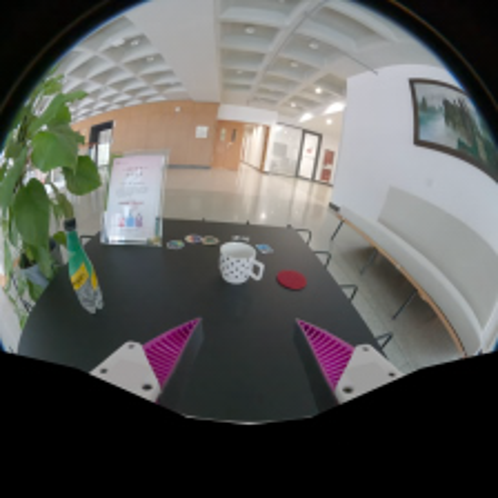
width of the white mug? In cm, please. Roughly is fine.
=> 10
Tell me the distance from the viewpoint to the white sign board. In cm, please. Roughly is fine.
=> 57
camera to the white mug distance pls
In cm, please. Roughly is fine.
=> 46
